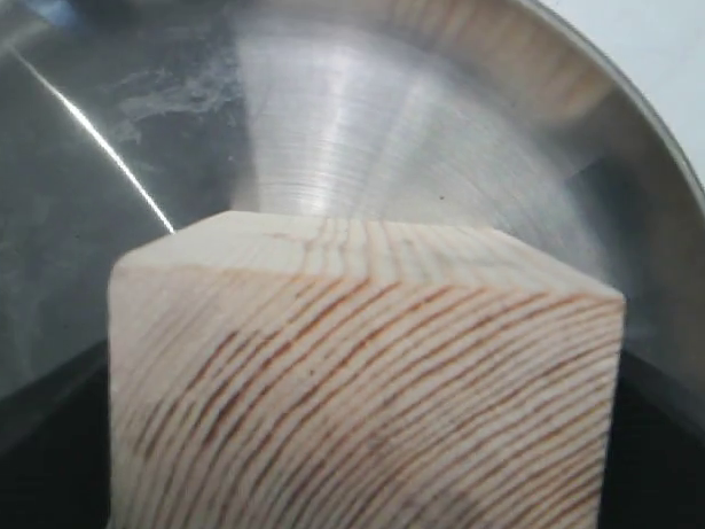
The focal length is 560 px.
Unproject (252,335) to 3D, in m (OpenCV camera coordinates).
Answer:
(-0.015, 0.011, 0.085)

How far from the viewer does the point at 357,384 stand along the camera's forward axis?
0.087 metres

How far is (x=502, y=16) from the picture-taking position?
0.468ft

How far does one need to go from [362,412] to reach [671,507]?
0.043 m

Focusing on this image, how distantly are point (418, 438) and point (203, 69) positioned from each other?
0.115m

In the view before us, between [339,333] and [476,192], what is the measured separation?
0.089m

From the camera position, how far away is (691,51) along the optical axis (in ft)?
0.496

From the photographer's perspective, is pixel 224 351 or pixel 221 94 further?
pixel 221 94

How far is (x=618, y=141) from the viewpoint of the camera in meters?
0.148

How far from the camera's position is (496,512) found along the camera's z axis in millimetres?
91

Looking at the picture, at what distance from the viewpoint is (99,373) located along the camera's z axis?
0.296 ft

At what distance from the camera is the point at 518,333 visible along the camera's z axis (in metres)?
0.085

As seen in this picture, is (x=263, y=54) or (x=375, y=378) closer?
(x=375, y=378)

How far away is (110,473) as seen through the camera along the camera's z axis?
0.093 m

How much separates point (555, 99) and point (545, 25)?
0.019m

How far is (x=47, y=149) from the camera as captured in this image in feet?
0.520

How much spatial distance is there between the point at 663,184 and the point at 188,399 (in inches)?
5.09

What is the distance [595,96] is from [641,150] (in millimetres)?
18

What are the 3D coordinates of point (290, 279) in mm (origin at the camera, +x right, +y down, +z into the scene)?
(-9, 2, 84)

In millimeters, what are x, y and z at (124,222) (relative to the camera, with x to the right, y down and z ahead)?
(-66, -12, 163)

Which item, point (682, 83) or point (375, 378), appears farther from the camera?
point (682, 83)
